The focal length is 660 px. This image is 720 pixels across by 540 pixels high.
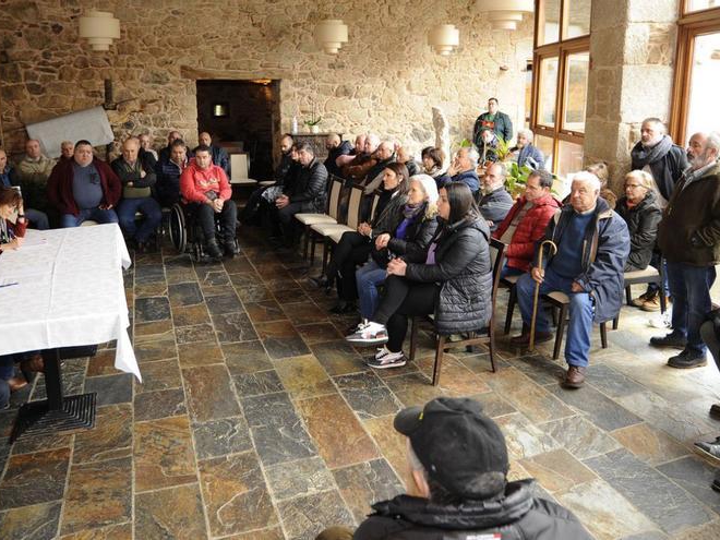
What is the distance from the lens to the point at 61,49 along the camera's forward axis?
8636mm

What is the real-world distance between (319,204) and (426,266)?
3.27 meters

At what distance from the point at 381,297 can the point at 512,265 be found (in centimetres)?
108

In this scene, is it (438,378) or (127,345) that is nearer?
(127,345)

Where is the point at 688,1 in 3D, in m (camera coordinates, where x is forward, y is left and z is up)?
(5.14, -2.54, 2.08)

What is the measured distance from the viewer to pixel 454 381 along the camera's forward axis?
3.87m

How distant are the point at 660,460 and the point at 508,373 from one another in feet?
3.58

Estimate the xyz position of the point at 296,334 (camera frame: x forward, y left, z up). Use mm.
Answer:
(4635, 452, -456)

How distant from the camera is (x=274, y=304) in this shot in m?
5.29

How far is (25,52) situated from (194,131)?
92.6 inches

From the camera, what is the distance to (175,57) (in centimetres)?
909

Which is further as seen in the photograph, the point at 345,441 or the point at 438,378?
the point at 438,378

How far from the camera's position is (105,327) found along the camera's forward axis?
2.93 m

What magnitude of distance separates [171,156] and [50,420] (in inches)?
186

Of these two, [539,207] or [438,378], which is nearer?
[438,378]

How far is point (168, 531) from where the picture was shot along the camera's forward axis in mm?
2503

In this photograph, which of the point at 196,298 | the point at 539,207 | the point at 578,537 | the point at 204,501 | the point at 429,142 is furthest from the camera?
the point at 429,142

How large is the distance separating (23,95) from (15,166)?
98 cm

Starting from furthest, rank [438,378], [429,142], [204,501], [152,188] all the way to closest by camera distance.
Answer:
[429,142] → [152,188] → [438,378] → [204,501]

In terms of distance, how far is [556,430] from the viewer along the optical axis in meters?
3.28

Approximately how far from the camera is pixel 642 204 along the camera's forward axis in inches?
182

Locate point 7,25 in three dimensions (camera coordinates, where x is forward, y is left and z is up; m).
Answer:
(8.33, 4.54, 3.14)

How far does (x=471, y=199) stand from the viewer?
150 inches
